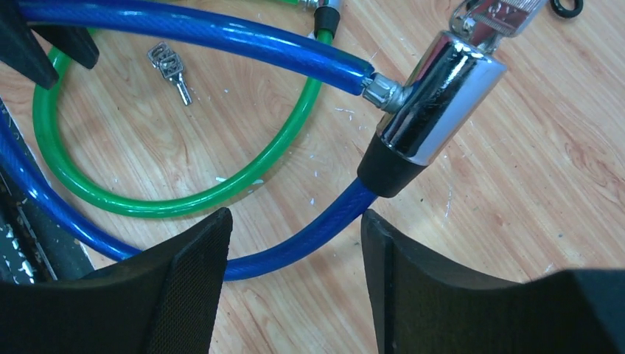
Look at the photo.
- Tell me how long the chrome cylinder at column 454, row 77 is, end to end. Round it.
- Taking its longest dimension, the chrome cylinder at column 454, row 77 measures about 4 centimetres.
- Could a parallel gripper set to 6 centimetres close around the chrome cylinder at column 454, row 77? Return a boolean.
- True
- What distance is the chrome cylinder at column 454, row 77 from the camera at? Round it.
- The distance between the lens and the chrome cylinder at column 454, row 77 is 10 centimetres.
